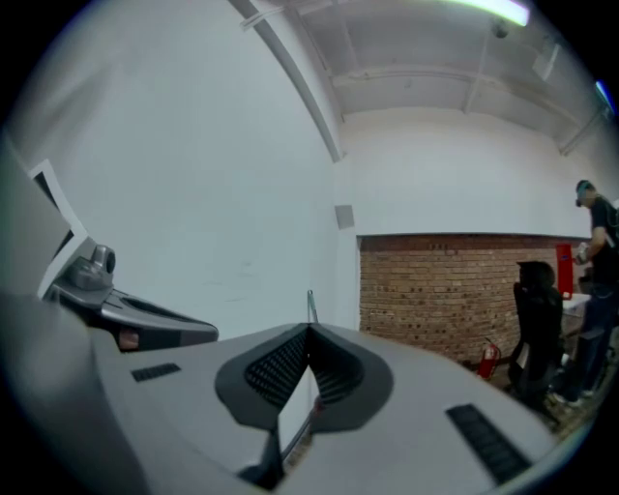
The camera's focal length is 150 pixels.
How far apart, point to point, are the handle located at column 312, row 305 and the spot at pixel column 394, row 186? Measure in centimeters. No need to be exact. 132 cm
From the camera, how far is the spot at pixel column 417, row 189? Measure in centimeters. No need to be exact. 115 cm
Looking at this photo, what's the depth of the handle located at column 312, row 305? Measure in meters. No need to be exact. 0.70 m
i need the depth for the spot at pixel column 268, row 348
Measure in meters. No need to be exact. 0.07 m
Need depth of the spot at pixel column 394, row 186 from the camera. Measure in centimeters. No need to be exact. 124 cm
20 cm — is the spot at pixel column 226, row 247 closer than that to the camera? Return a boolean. false
